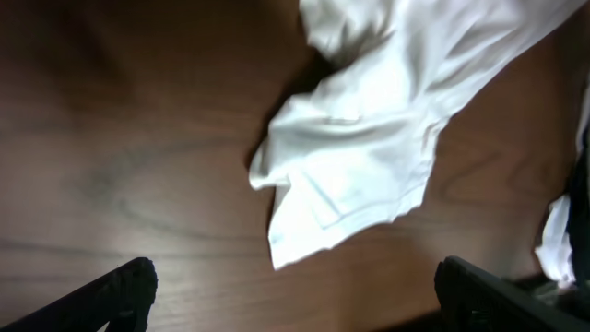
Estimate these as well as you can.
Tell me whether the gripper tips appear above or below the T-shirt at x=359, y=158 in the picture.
In the picture, the gripper tips are below the T-shirt at x=359, y=158.
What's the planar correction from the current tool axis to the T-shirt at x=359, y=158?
The in-plane displacement from the gripper axis to the T-shirt at x=359, y=158 amounts to 5.1 centimeters right and 3.0 centimeters down.
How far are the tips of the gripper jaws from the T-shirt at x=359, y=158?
Right now, the T-shirt at x=359, y=158 is 16.5 centimeters from the gripper tips.
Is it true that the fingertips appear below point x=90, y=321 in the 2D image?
No.
